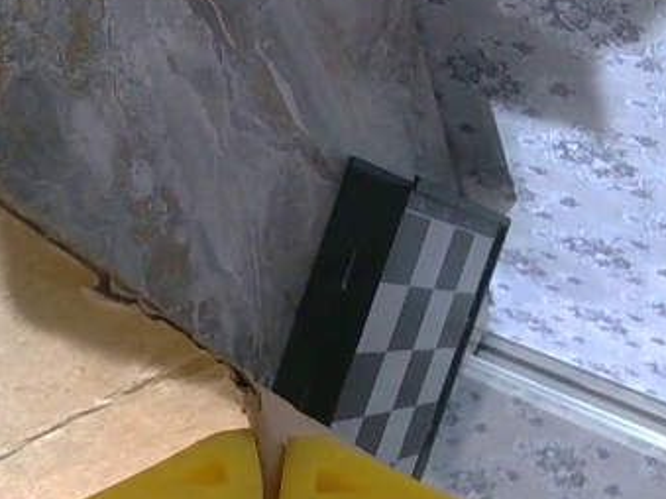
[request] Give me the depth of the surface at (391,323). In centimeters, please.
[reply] I'd estimate 44.5cm.
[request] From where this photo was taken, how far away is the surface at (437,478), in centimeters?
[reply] Roughly 80.2cm.
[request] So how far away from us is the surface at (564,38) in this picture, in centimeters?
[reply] It's roughly 40.5cm from the lens.
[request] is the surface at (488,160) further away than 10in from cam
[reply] Yes.
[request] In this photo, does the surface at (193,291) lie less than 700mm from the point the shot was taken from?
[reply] Yes.
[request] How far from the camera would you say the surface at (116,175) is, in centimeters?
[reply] 28.1cm.
